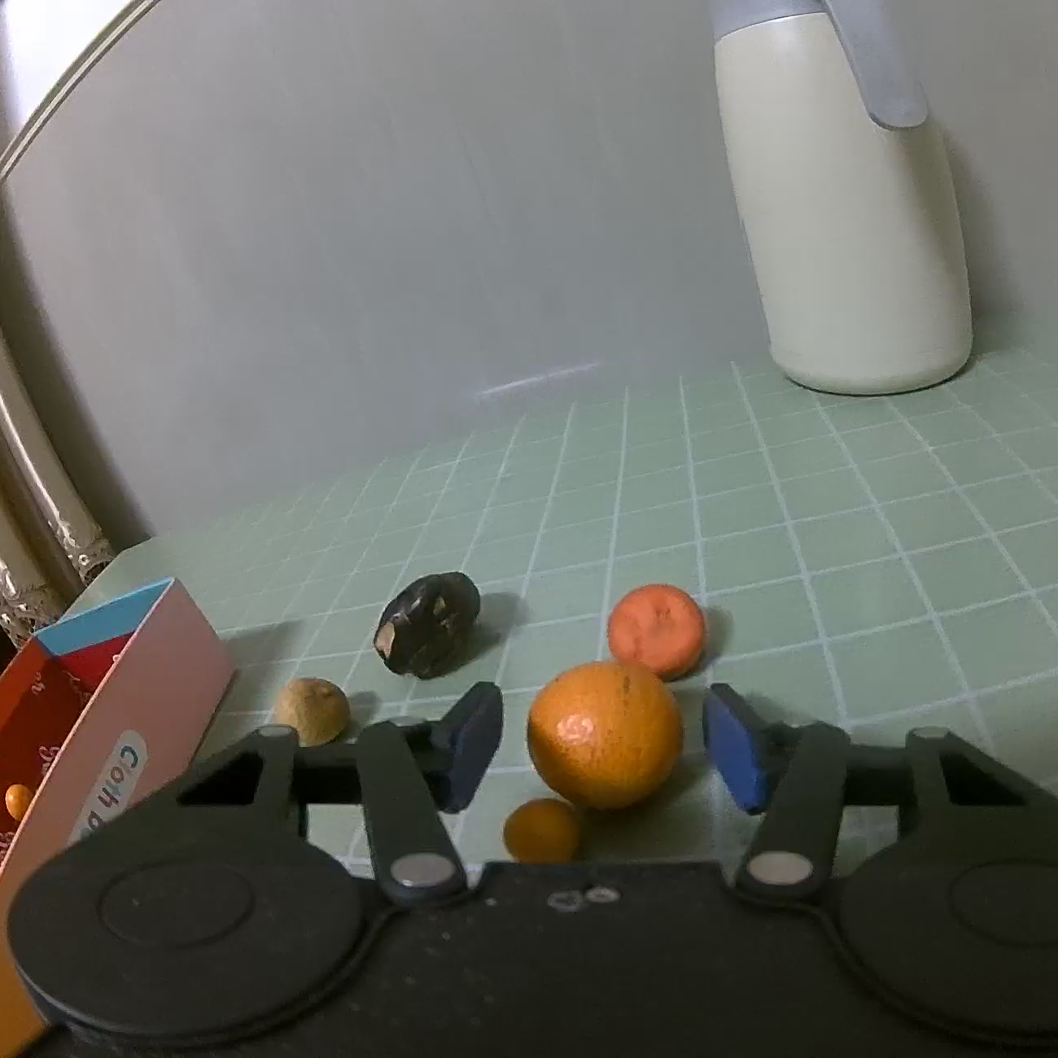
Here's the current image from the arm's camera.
- If the orange fruit at [602, 725] is going to bump into the dark fruit at [426, 626] by moving sideways, it has to move which way in the picture, right or left?
- left
- If this photo were rotated a quarter turn counterclockwise, would the orange fruit at [602, 725] end up below or above the dark fruit at [426, 626]?
- above
- The tan round fruit at [313, 706] sits toward which compass direction, east or west, if this photo was taken with the camera level and looking south?
- east
- The box at [100, 710] would end up on which side, right or left, if the picture were turned through 180°?
- right
